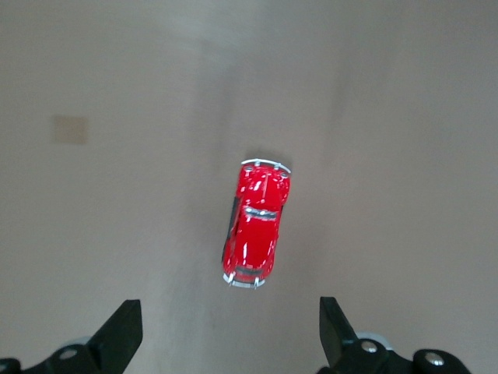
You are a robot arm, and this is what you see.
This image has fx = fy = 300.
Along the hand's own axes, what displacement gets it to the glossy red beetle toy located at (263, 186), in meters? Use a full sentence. The gripper should go 0.020 meters right, 0.058 meters up and 0.088 meters forward.
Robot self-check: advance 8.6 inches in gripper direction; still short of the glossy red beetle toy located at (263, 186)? No
